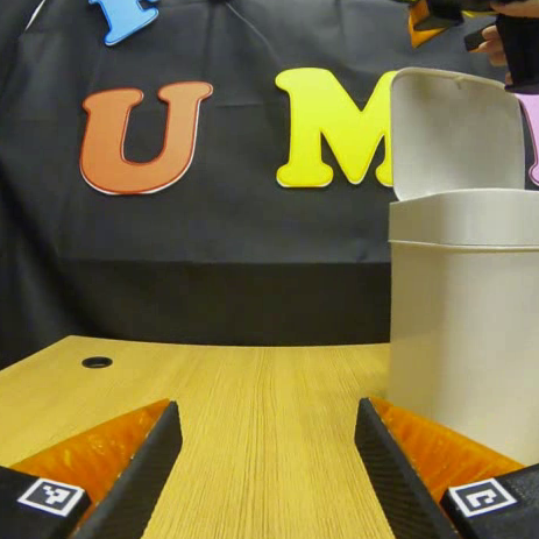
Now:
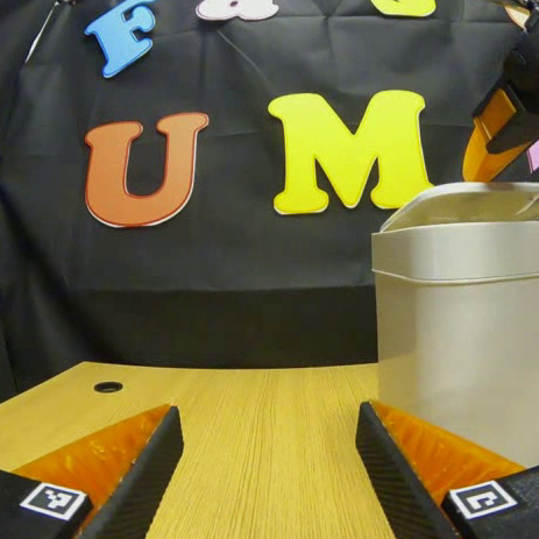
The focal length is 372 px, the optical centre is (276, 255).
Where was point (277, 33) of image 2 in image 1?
[288, 8]
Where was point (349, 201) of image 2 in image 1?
[354, 177]
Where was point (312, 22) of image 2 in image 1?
[324, 0]
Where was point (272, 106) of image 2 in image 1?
[280, 78]
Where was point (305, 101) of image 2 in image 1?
[313, 75]
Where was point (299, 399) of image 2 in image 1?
[299, 379]
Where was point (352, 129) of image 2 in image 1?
[359, 105]
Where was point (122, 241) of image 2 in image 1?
[116, 209]
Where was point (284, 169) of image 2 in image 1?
[289, 141]
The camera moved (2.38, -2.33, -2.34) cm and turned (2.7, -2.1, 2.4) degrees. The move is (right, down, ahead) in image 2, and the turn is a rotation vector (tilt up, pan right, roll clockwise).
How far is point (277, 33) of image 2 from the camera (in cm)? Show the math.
Match in image 1: (288, 8)
Lens distortion: too large to triangulate
Depth by eye ≈ 73.9 cm
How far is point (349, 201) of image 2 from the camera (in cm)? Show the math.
Match in image 1: (354, 177)
Lens distortion: too large to triangulate
Depth by eye ≈ 70.6 cm
